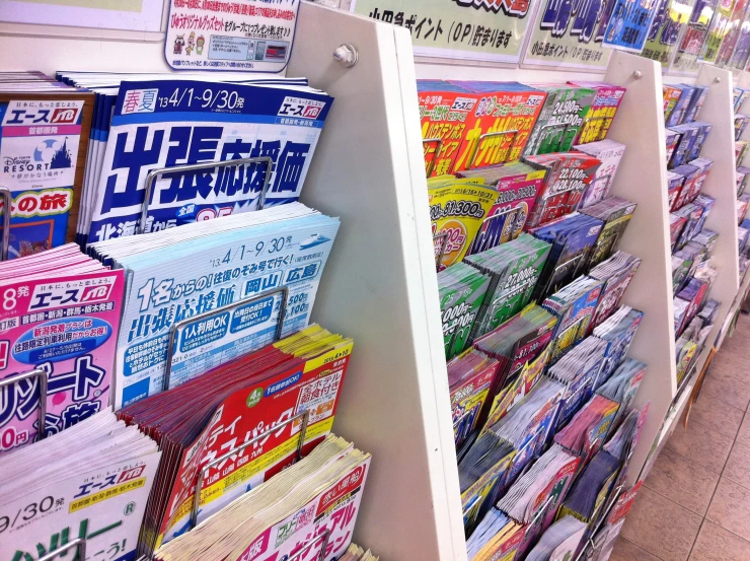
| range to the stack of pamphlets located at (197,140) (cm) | 84.6 |
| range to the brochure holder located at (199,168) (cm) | 86.4 |
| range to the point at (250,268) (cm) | 90.5 |
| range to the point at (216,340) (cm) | 92.0 |
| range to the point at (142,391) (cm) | 86.9 |
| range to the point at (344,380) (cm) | 103.8 |
